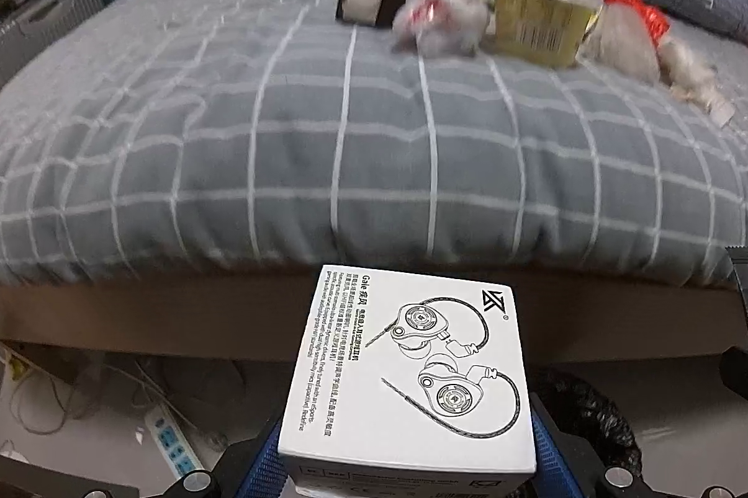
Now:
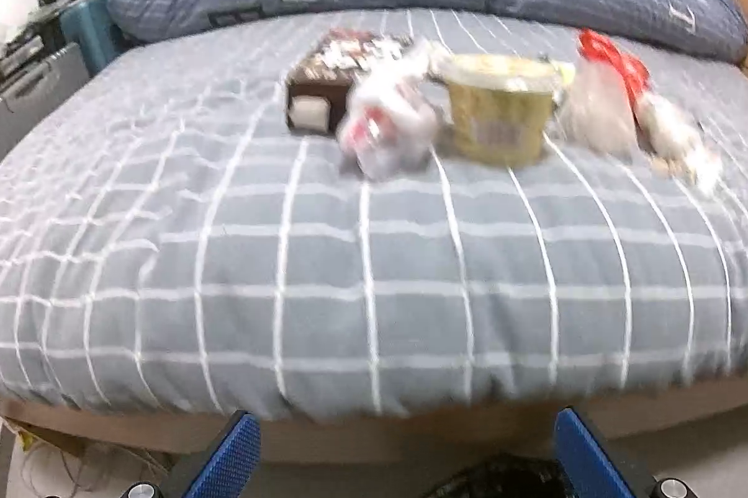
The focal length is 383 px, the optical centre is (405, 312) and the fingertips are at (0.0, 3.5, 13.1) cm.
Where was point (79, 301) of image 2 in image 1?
[110, 156]
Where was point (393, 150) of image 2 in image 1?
[446, 35]
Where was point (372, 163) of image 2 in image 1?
[427, 42]
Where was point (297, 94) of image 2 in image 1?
out of view
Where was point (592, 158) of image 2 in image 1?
[618, 76]
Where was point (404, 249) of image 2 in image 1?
[463, 103]
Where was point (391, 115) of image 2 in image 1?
[447, 5]
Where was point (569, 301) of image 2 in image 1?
[609, 167]
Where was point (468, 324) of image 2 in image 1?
[521, 171]
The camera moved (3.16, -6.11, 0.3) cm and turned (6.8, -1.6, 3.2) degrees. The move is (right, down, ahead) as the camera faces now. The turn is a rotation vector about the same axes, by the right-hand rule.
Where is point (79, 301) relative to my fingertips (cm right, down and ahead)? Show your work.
Same point in image 1: (110, 156)
Lens distortion: too large to triangulate
Depth ~ 18.9 cm
Right of the camera ~ -22.1 cm
Down from the camera ~ -0.8 cm
Offset = (right, down, depth) - fingertips = (-22.1, -0.8, 18.9) - (0.0, 3.5, 13.1) = (-22.1, -4.3, 5.8) cm
Between the fingers? no
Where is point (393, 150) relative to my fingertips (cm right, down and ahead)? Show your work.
Same point in image 1: (446, 35)
Lens distortion: too large to triangulate
Depth ~ 22.3 cm
Right of the camera ~ -0.7 cm
Down from the camera ~ -10.1 cm
Offset = (right, down, depth) - fingertips = (-0.7, -10.1, 22.3) - (0.0, 3.5, 13.1) = (-0.7, -13.6, 9.2) cm
Between the fingers? no
